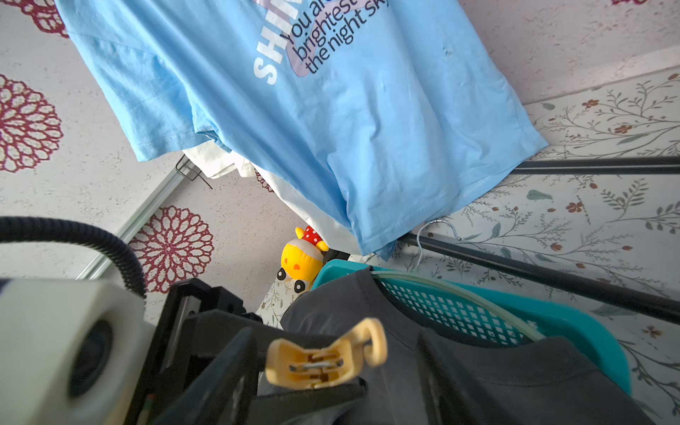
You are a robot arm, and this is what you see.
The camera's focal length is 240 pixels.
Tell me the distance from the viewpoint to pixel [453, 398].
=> It's 72mm away.
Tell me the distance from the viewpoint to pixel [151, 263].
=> It's 590mm away.
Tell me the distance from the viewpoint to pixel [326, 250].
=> It's 587mm away.
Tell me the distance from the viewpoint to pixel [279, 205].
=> It's 792mm away.
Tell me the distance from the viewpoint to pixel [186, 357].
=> It's 111mm away.
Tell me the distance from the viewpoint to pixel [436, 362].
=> It's 79mm away.
